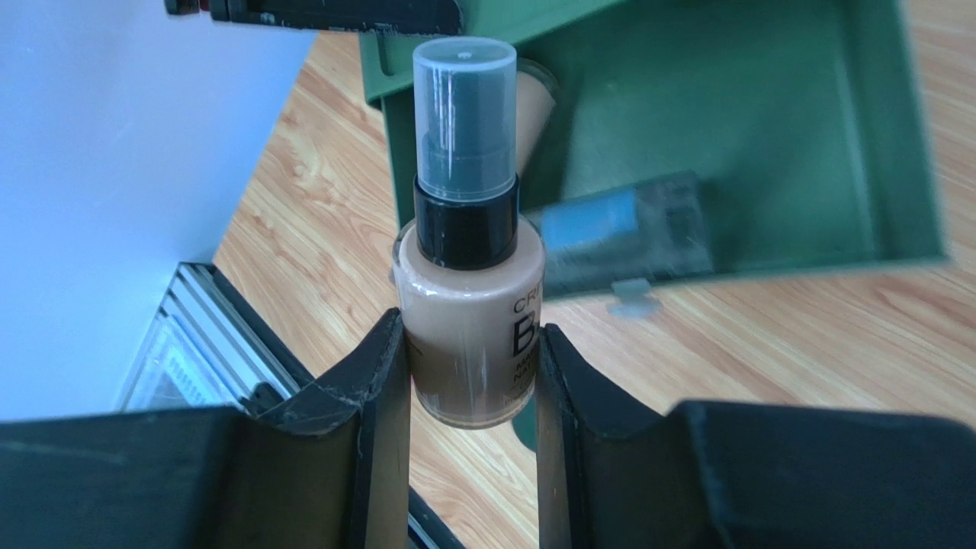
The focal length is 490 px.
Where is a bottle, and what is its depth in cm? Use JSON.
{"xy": [469, 252], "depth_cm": 10.6}
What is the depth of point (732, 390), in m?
0.34
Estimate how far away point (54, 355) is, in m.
0.58
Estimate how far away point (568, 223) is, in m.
0.20
